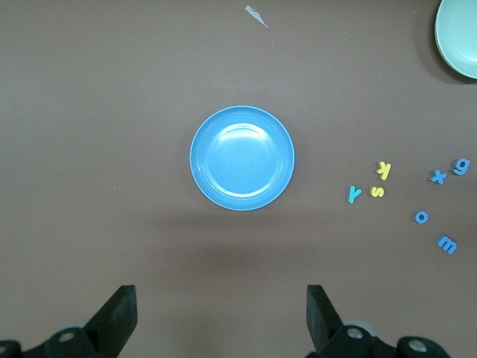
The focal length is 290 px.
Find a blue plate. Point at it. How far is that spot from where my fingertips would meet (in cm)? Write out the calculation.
Where the fingertips would meet: pixel (222, 291), depth ≈ 16.4 cm
Blue plate: pixel (242, 153), depth ≈ 56.0 cm
Forward = object depth - fingertip depth = 56.0 - 16.4 = 39.6 cm
Right of the fingertips ≈ 1.4 cm
Down from the fingertips ≈ -11.8 cm
Distance = √(forward² + right² + down²) = √(39.6² + 1.4² + (-11.8)²) = 41.3 cm
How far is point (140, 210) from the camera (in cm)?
58.1
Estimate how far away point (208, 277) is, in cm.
59.9
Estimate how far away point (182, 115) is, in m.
0.559
